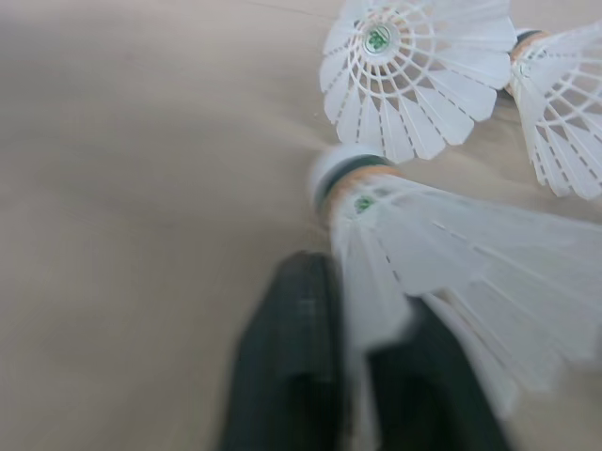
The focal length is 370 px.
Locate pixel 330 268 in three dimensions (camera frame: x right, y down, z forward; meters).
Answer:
(0.006, 0.009, 0.080)

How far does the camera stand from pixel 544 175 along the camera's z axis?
0.136 m

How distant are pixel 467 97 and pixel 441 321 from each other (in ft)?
0.337

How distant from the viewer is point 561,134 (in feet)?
0.442

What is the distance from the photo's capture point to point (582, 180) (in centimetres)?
13.1

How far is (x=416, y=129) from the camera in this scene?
0.452 ft

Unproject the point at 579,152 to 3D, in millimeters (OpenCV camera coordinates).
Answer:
(100, -27, 131)

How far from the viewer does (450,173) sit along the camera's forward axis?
0.473 feet

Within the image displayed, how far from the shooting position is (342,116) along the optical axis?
0.456 feet

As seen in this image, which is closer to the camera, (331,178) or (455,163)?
(331,178)

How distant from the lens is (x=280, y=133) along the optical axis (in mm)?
141

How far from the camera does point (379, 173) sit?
0.347 feet

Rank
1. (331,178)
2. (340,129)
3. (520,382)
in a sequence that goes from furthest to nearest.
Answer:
(340,129) > (331,178) > (520,382)

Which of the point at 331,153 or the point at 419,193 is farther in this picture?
the point at 331,153

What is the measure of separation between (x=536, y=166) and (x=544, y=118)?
0.060ft

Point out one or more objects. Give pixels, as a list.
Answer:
- white shuttlecock (442,244)

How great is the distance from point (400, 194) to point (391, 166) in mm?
30
